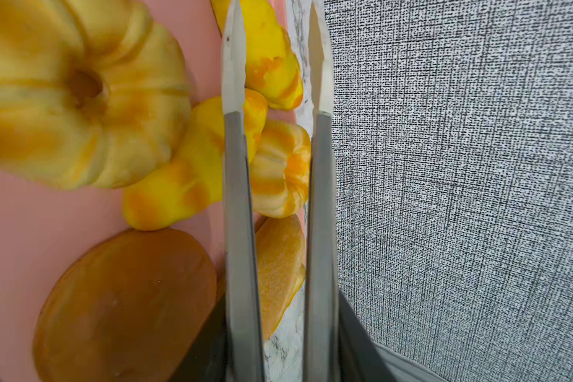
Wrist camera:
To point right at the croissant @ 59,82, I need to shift 7.8 centimeters to the left and 6.9 centimeters up.
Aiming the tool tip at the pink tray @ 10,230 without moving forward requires 12.4 centimeters to the left and 0.7 centimeters up.
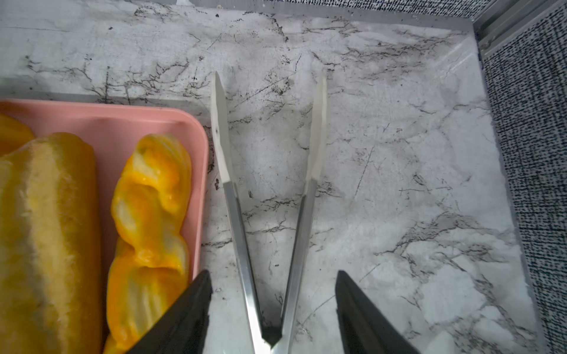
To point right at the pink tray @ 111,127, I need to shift 14.0 centimeters to the left and 4.1 centimeters up.
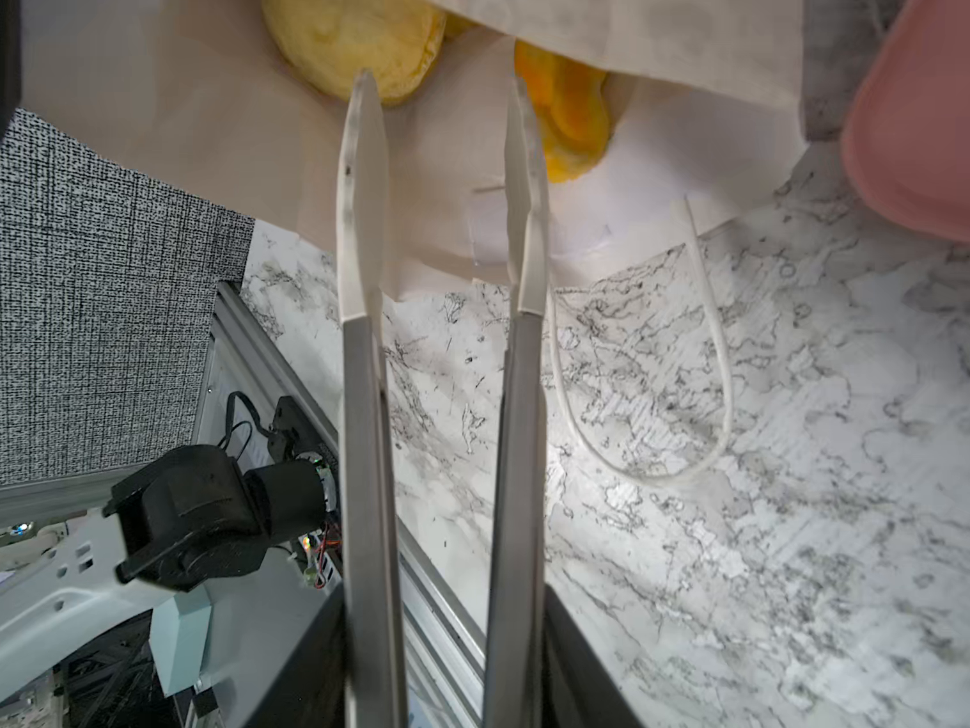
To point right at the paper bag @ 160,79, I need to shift 9.2 centimeters to the left and 10.3 centimeters up.
